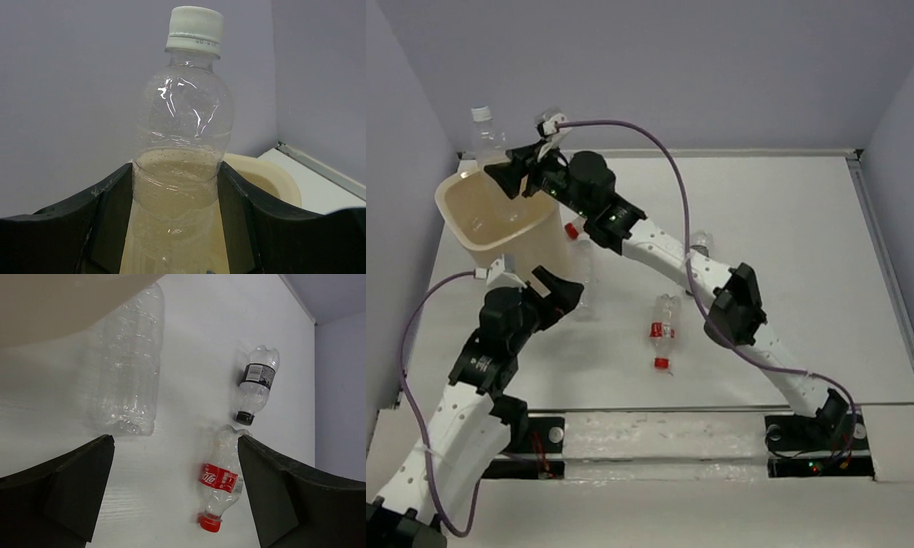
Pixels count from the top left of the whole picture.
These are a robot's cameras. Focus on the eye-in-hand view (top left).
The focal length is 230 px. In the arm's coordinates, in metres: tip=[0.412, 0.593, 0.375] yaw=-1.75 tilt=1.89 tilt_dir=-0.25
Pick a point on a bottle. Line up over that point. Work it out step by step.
Bottle: pixel (184, 113)
Going straight down, the gripper lands at: (176, 167)
Offset right in the image ≈ 0.014 m
Offset up in the image ≈ 0.002 m
Image right, in the arm's axes = (cos(yaw), sin(yaw)) = (cos(-1.75), sin(-1.75)) = (-0.178, -0.984)
Image up, in the arm's axes = (-sin(yaw), cos(yaw)) = (0.984, -0.178)
Move = offset right * image right + offset up * image up = 0.014 * (-0.178, -0.984) + 0.002 * (0.984, -0.178) = (-0.001, -0.014) m
New position = tip + move = (0.412, 0.593) + (-0.001, -0.014) = (0.411, 0.579) m
Distance to move = sqrt((-0.001)^2 + (-0.014)^2) = 0.014 m
Already lined up (within 0.02 m)? 0.014 < 0.02, so yes
